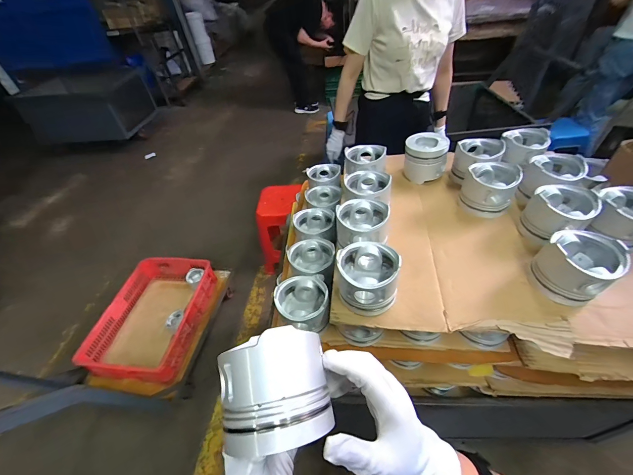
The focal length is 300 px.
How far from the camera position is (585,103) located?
5.208 ft

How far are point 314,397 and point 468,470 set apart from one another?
18.1cm

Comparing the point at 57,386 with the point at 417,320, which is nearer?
the point at 417,320

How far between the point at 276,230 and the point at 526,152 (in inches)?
47.27

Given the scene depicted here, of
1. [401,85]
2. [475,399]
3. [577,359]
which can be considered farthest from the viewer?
[401,85]

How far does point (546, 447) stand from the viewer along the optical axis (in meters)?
1.067

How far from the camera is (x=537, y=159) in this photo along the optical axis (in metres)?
0.661

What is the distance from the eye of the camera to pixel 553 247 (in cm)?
48.1

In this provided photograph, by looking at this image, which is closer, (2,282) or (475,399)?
(475,399)

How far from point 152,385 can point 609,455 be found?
1.714 meters

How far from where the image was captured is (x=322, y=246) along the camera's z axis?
687 millimetres

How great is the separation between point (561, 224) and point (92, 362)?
5.615ft

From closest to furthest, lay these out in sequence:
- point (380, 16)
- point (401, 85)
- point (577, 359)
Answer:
point (577, 359) → point (380, 16) → point (401, 85)

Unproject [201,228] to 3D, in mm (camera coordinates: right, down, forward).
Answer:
(-1084, -85, 2786)

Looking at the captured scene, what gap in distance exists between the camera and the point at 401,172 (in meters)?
0.804

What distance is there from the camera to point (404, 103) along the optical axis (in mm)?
1160

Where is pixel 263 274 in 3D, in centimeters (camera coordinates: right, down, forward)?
(-32.8, 23.2, 184.2)

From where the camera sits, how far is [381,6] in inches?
39.28

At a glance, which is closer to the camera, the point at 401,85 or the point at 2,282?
the point at 401,85

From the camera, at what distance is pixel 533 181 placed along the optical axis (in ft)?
2.210

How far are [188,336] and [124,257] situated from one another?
1.172 metres

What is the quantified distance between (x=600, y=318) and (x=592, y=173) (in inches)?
18.59

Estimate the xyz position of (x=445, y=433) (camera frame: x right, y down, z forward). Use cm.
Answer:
(50.5, 76.7, 116.2)
